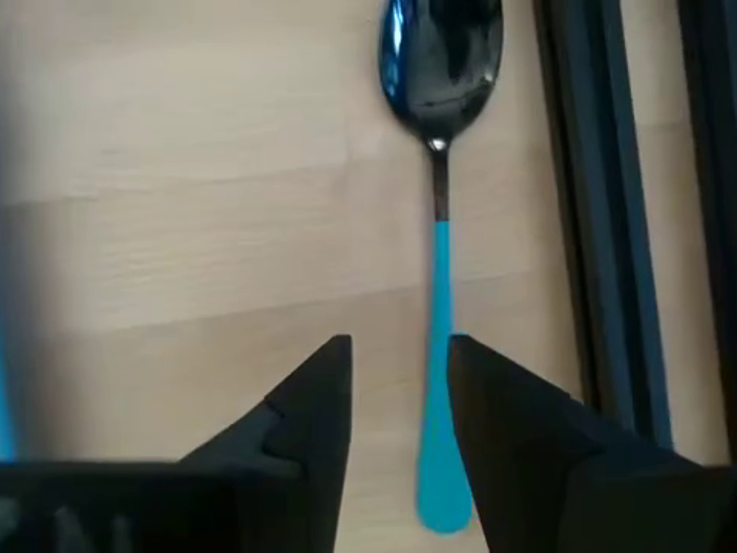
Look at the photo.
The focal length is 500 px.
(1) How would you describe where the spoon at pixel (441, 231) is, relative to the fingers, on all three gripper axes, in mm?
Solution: 19 mm right / 7 mm up / 81 mm forward
